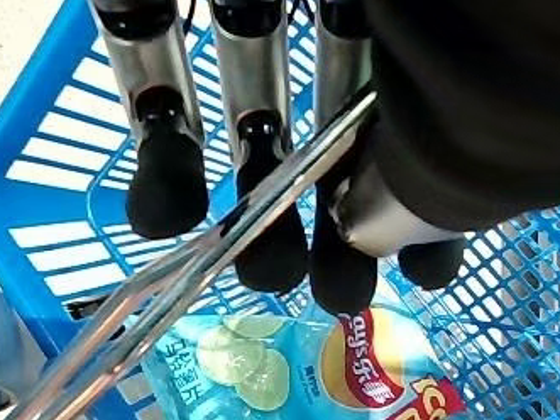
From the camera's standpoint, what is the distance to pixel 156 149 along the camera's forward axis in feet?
0.39

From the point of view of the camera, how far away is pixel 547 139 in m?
0.06

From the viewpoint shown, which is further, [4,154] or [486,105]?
[4,154]

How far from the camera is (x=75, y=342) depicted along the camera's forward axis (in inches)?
5.20

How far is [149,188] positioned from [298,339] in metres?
0.19

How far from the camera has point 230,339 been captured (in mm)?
284

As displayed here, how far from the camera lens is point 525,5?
0.05 m

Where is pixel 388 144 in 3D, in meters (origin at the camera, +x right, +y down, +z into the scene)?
(0.016, -0.009, 0.080)

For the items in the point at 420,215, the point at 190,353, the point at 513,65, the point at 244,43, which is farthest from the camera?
the point at 190,353

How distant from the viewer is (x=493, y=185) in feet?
0.24

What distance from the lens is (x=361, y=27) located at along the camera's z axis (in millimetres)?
115

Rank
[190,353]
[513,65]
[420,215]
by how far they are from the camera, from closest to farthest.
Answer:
[513,65] < [420,215] < [190,353]

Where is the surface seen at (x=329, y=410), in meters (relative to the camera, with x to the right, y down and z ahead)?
(0.027, 0.109, 0.277)

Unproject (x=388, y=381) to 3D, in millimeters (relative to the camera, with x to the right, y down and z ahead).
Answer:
(62, 98, 295)

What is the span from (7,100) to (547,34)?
279mm

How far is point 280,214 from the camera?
113 millimetres

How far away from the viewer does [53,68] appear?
0.27 metres

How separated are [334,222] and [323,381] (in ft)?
0.61

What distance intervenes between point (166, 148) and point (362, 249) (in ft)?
0.16

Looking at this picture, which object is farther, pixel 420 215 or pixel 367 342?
pixel 367 342

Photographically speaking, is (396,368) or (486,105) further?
(396,368)
